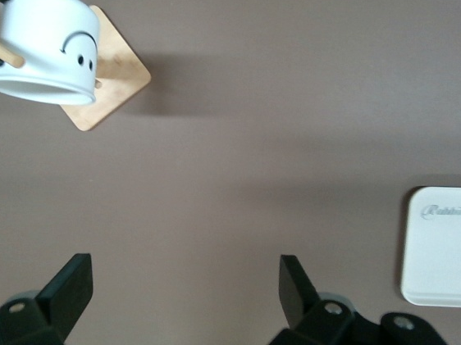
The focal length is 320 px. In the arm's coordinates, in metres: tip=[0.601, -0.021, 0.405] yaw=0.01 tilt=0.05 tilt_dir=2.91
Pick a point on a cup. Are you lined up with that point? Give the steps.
Cup: at (45, 25)
Going straight down, the gripper lands at: (212, 168)
Offset right in the picture ≈ -0.132 m
Offset up in the picture ≈ 0.166 m
Picture right, in the arm's axes = (cos(yaw), sin(yaw)) = (cos(0.01), sin(0.01)) = (1.000, 0.010)
Picture up, in the arm's axes = (-sin(yaw), cos(yaw)) = (-0.010, 1.000)
Move = offset right × picture right + offset up × picture up = -0.132 × (1.000, 0.010) + 0.166 × (-0.010, 1.000) = (-0.134, 0.165) m
Goal = tip + move = (0.601, -0.021) + (-0.134, 0.165) = (0.467, 0.144) m
Length of the move = √((-0.134)² + 0.165²) = 0.213 m
Lined up (within 0.02 m)? 0.213 ≥ 0.02, so no
